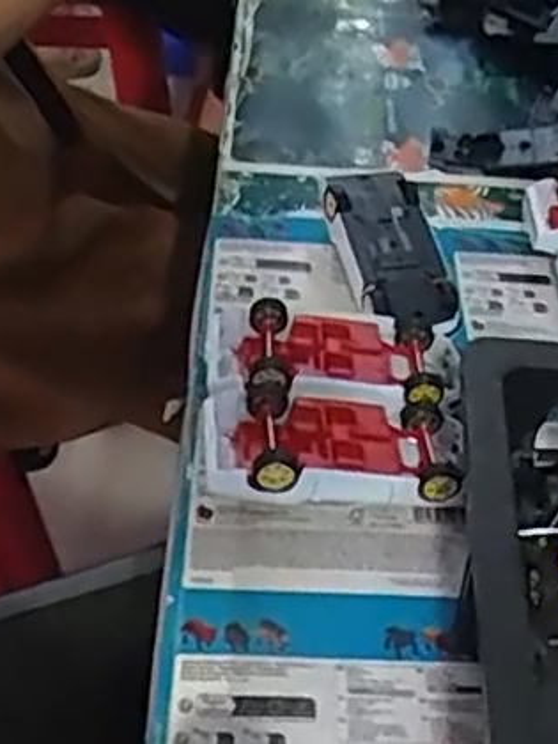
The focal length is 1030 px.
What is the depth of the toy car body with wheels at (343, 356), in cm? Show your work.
Edges: (233, 349), (451, 368)
Physical size: about 11.2 cm
Size in pixels = sqrt((451 - 233)^2 + (368 - 349)^2) = 219 px
Distance = focal length * physical size / size in pixels = 1030 * 11.2 / 219 = 52.7 cm
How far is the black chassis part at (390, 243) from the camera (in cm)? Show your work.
Edges: (378, 173), (445, 333)
Physical size: about 9.9 cm
Size in pixels = sqrt((445 - 378)^2 + (333 - 173)^2) = 173 px
Distance = focal length * physical size / size in pixels = 1030 * 9.9 / 173 = 58.9 cm
